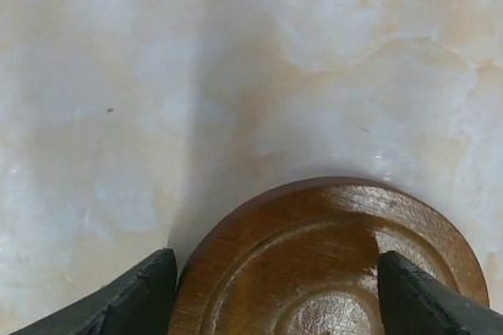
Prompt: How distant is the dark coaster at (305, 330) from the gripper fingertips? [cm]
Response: From the fingertips, the distance to the dark coaster at (305, 330) comes to 2.5 cm.

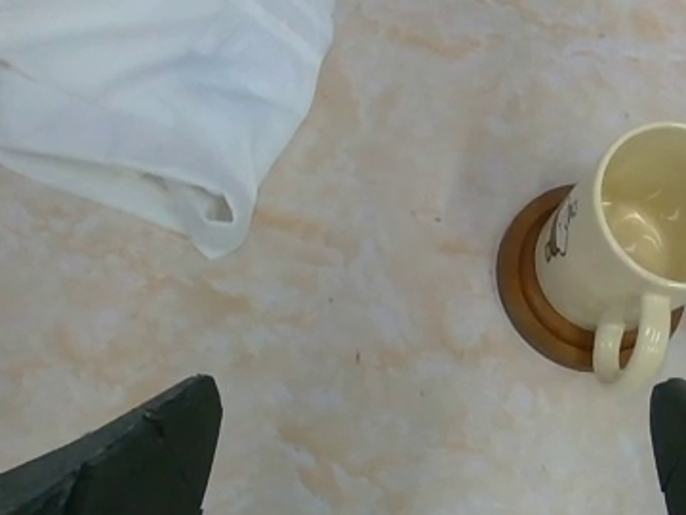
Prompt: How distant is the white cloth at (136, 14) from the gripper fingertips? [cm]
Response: From the fingertips, the distance to the white cloth at (136, 14) comes to 34.3 cm.

